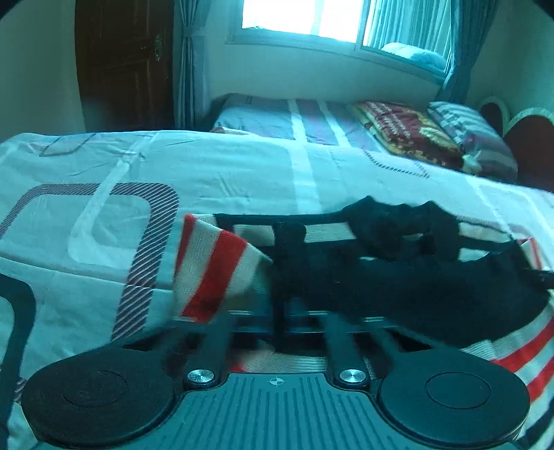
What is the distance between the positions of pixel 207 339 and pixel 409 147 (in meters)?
1.28

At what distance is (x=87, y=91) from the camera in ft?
4.47

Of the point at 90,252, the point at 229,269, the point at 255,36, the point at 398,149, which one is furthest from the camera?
the point at 255,36

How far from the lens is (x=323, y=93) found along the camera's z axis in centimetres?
157.9

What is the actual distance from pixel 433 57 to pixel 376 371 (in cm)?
256.5

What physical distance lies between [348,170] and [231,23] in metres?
1.65

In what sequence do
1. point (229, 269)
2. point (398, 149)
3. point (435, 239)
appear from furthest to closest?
point (398, 149)
point (435, 239)
point (229, 269)

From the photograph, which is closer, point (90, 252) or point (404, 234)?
point (90, 252)

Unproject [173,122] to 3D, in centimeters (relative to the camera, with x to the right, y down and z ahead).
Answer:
(-76.4, -84.3, 161.7)

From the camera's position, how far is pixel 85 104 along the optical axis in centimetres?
142.8

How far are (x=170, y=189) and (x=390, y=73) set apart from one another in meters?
1.90

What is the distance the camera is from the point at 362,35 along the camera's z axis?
1324 mm

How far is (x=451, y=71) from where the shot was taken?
131.6 cm

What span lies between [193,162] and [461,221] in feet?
1.13

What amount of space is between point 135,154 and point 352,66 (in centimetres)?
172.7

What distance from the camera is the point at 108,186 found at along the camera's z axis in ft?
0.79

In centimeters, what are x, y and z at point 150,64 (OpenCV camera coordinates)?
(-89.8, -120.9, 131.4)

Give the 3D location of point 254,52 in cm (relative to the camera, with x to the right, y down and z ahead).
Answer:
(-16.5, -122.4, 135.5)

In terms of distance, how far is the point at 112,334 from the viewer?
0.466ft

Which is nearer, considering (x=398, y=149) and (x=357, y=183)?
(x=357, y=183)

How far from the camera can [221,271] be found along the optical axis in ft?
0.47

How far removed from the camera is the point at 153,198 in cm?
23.7

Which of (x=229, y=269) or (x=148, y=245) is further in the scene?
(x=148, y=245)
